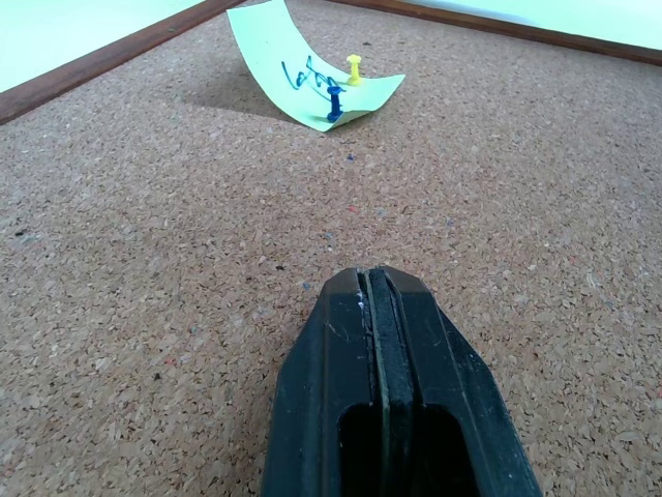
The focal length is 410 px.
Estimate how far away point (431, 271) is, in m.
0.118
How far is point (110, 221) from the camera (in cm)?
12.6
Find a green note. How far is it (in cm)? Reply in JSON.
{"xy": [295, 78], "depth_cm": 18.6}
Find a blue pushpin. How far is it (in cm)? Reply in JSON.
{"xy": [334, 90], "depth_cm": 18.7}
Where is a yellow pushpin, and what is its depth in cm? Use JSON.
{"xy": [355, 59], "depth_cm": 18.9}
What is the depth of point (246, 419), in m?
0.087
